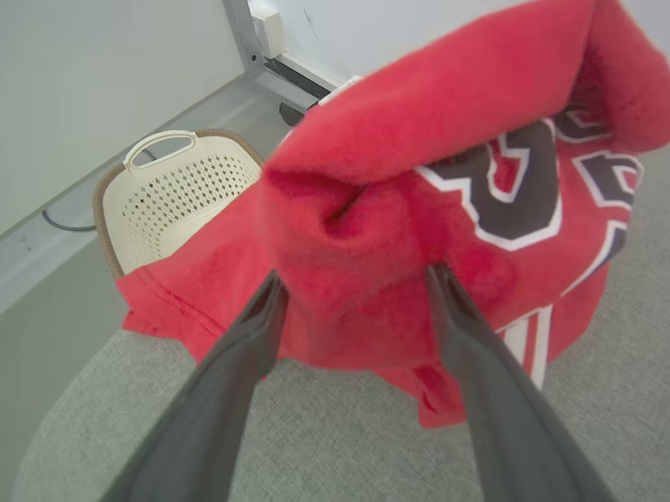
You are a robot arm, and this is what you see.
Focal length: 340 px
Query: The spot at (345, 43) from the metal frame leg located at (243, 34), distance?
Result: 24.9 cm
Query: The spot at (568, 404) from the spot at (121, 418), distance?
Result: 21.4 cm
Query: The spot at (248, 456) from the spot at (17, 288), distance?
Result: 67.6 cm
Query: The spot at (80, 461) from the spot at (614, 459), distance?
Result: 24.5 cm
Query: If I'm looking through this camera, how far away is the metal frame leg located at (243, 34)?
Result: 71.6 cm
